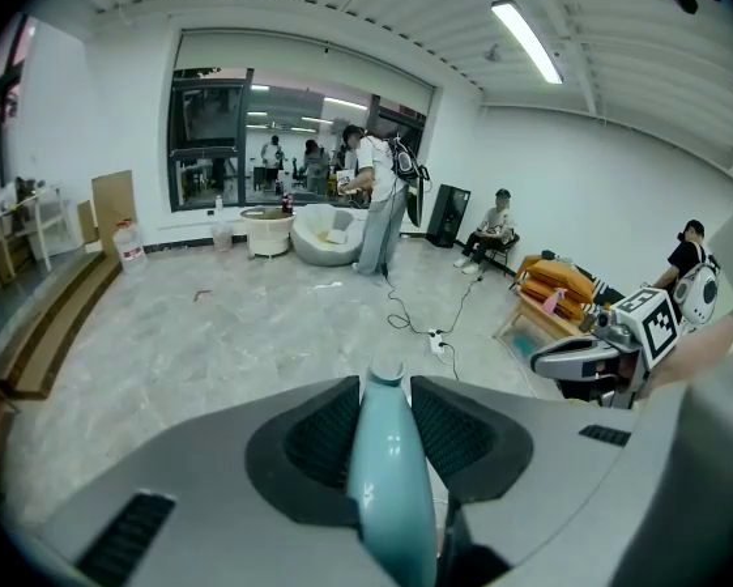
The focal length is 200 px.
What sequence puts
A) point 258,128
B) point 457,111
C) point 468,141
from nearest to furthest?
point 258,128 → point 457,111 → point 468,141

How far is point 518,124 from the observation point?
1908 millimetres

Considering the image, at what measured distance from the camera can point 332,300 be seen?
157.1 cm

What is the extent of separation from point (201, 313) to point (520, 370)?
2.352m

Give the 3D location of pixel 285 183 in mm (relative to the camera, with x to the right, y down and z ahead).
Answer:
(-1089, -1434, 2316)

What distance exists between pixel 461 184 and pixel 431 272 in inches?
82.01

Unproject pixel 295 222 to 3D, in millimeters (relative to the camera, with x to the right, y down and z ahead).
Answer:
(-734, -720, 1919)

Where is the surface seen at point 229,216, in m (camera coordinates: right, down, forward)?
(-1.554, -0.845, 1.908)

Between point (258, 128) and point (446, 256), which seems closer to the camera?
point (258, 128)

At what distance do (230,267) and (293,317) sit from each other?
0.964 meters

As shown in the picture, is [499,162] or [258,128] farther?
[499,162]

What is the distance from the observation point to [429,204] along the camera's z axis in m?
3.070

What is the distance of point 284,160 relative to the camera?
7.037 ft

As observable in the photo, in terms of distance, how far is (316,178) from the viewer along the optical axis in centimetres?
243.9

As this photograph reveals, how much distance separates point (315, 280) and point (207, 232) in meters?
1.462

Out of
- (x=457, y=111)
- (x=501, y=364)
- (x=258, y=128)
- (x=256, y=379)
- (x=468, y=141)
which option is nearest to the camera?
(x=256, y=379)

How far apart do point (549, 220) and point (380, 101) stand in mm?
2902

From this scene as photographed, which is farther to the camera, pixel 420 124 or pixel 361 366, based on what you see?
pixel 420 124

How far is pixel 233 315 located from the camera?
4.059 ft

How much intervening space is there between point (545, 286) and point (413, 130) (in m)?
2.996

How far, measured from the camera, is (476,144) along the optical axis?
100.95 inches

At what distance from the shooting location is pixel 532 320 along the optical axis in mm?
1185

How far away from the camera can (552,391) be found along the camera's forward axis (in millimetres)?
1037
